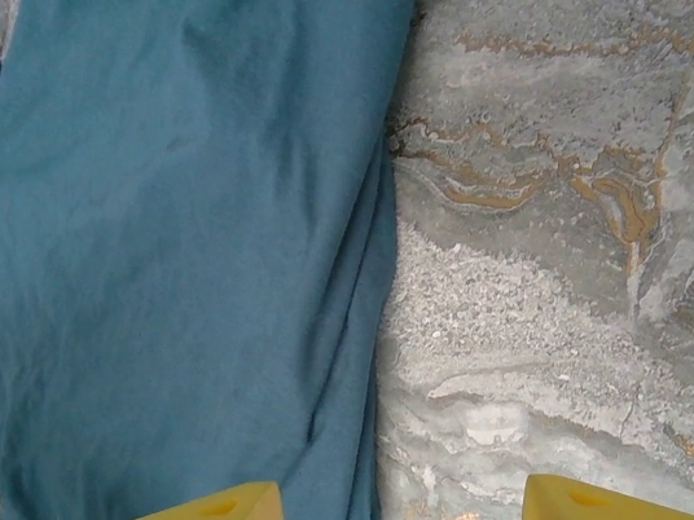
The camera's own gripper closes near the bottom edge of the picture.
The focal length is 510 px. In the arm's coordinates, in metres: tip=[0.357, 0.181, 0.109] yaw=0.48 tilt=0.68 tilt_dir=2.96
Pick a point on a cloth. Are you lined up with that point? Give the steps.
Cloth: at (108, 109)
Going straight down, the gripper lands at: (547, 403)
Offset right in the picture ~ -0.243 m
Offset up in the picture ~ 0.146 m
Picture right, in the arm's axes = (cos(yaw), sin(yaw)) = (cos(0.48), sin(0.48)) = (0.887, 0.462)
Picture up, in the arm's axes = (-sin(yaw), cos(yaw)) = (-0.462, 0.887)
Move = offset right * picture right + offset up * picture up = -0.243 * (0.887, 0.462) + 0.146 * (-0.462, 0.887) = (-0.283, 0.017) m
Target = tip + move = (0.357, 0.181) + (-0.283, 0.017) = (0.074, 0.198) m
Length of the move = sqrt((-0.283)**2 + 0.017**2) = 0.284 m
Lined up (within 0.02 m)? 0.284 >= 0.02, so no
